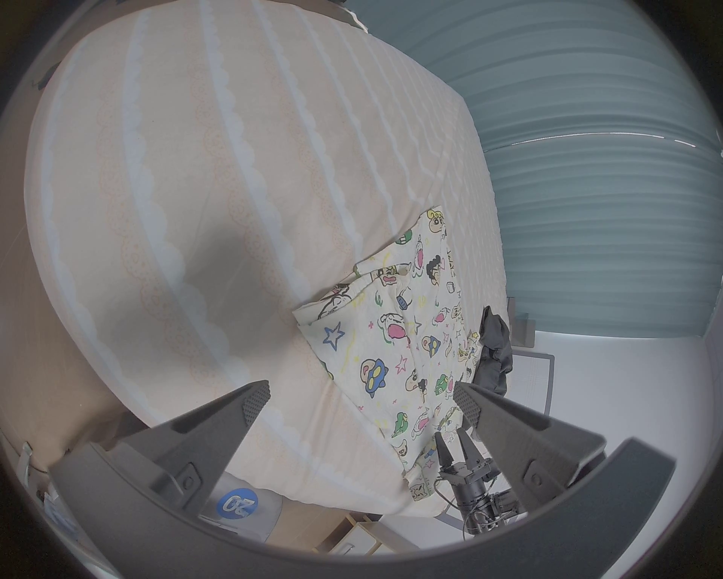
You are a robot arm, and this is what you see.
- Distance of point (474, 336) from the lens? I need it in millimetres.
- 508 mm
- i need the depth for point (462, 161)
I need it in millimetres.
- 510 mm
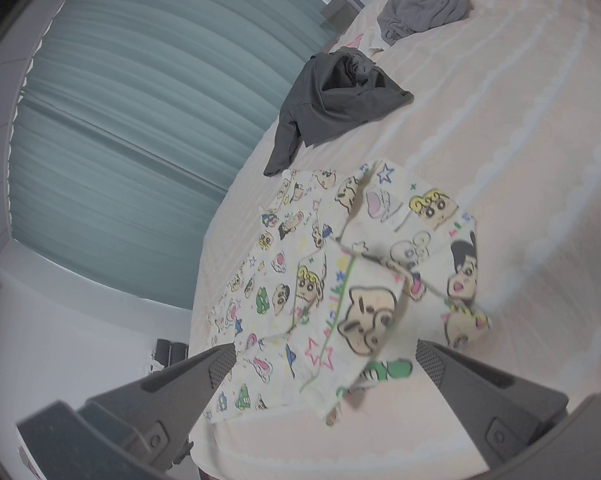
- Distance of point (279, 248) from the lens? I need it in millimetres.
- 356 mm
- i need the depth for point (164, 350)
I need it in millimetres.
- 1673 mm
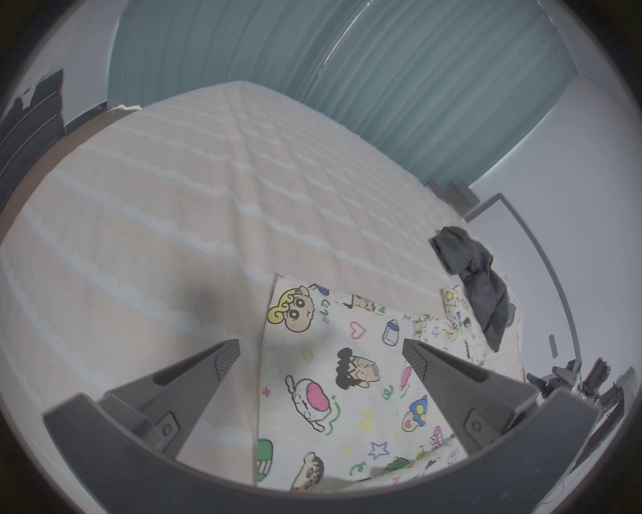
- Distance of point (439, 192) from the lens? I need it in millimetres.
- 1386 mm
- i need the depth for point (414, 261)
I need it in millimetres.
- 369 mm
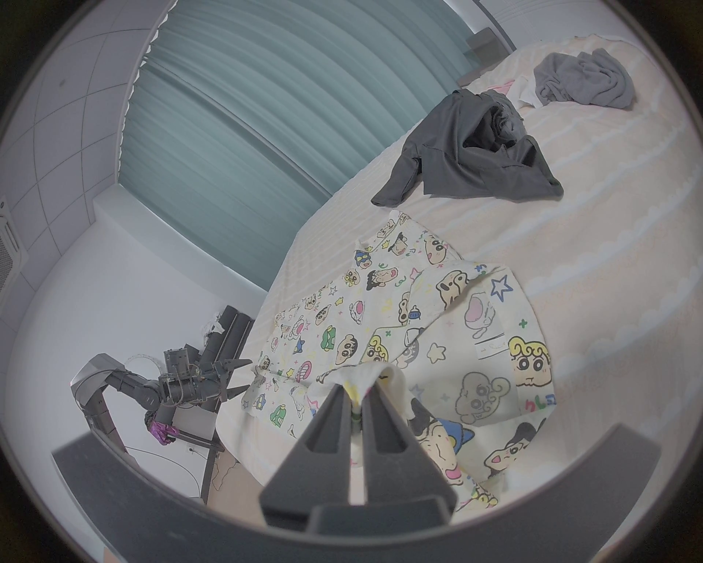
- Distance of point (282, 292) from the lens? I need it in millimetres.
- 800 mm
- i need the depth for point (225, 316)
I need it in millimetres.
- 2002 mm
